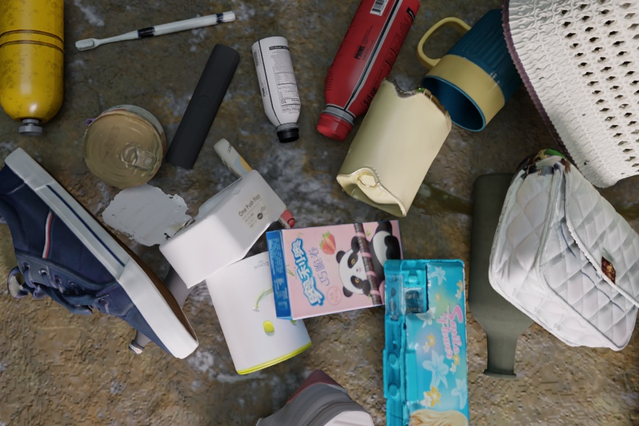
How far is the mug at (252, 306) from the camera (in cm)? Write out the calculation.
Edges: (236, 262), (276, 364)
Real size across the view ~ 11.4 cm
Apparent size = sqrt((276 - 236)**2 + (364 - 262)**2) = 110 px
Focal length ~ 670 px
Depth = focal length * real size / apparent size = 670 * 11.4 / 110 = 69.4 cm
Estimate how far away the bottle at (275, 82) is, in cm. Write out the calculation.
Edges: (267, 37), (290, 142)
Real size across the view ~ 11.9 cm
Apparent size = sqrt((290 - 267)**2 + (142 - 37)**2) = 107 px
Depth = focal length * real size / apparent size = 670 * 11.9 / 107 = 74.5 cm
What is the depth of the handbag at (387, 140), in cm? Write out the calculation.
Edges: (425, 89), (367, 204)
Real size across the view ~ 13.4 cm
Apparent size = sqrt((425 - 367)**2 + (204 - 89)**2) = 129 px
Depth = focal length * real size / apparent size = 670 * 13.4 / 129 = 69.6 cm
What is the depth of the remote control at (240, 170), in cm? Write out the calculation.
Edges: (216, 142), (293, 226)
Real size across the view ~ 12.5 cm
Apparent size = sqrt((293 - 216)**2 + (226 - 142)**2) = 114 px
Depth = focal length * real size / apparent size = 670 * 12.5 / 114 = 73.5 cm
